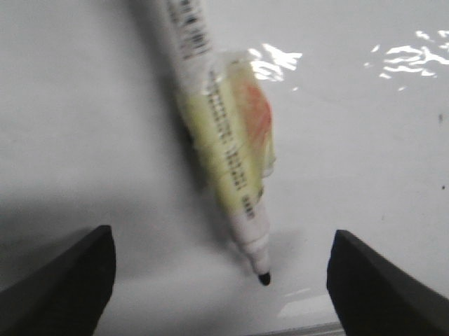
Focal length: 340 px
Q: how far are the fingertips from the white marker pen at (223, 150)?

Around 3.5 cm

